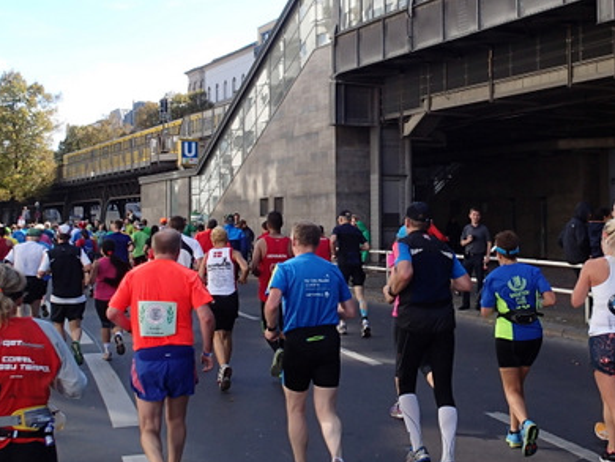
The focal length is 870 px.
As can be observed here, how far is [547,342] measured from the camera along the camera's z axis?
42.2ft

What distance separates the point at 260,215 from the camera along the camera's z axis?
33.9 meters

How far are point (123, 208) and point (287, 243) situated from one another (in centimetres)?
5715

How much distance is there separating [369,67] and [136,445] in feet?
71.1

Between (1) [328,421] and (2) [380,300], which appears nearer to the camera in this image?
(1) [328,421]

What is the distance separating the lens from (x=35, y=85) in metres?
57.8

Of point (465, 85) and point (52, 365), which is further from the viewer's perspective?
point (465, 85)

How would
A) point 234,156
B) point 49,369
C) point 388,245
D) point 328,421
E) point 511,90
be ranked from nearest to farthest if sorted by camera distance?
1. point 49,369
2. point 328,421
3. point 511,90
4. point 388,245
5. point 234,156

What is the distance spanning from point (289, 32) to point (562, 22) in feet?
45.0

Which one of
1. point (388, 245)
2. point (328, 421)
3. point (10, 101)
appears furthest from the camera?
point (10, 101)

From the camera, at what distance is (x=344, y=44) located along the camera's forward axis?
28.4 m

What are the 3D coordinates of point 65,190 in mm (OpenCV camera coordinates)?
(-17385, -2998, 64330)

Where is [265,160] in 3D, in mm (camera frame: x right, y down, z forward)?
(-1584, -2751, 33777)

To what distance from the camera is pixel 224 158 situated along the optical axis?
122 feet

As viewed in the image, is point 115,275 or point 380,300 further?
point 380,300

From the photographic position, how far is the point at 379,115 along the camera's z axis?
29539 millimetres

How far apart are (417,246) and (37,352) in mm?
3059

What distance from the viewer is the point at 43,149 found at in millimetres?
57464

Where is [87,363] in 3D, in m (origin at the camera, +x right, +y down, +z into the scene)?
(-2.79, 1.68, 11.40)

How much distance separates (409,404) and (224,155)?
31627 mm

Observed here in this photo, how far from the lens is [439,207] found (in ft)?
143

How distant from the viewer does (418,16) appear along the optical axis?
24.7 metres

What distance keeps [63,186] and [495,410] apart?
5700 cm
